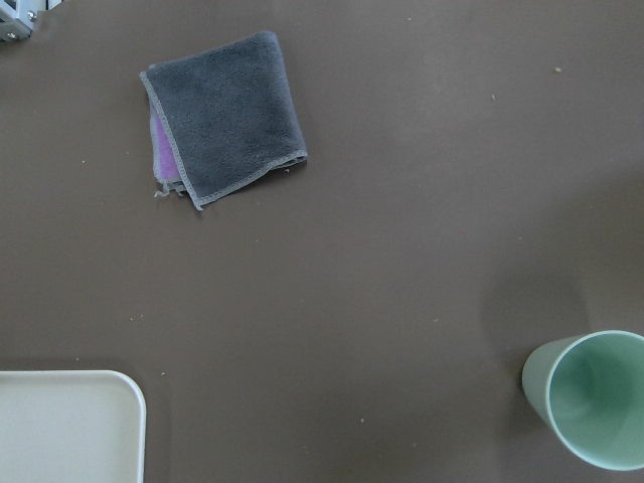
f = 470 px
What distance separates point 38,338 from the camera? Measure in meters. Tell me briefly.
Roughly 0.395 m.
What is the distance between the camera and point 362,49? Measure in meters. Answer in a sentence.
Its depth is about 0.406 m.
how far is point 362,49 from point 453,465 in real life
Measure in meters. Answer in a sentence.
I'd say 0.344 m.
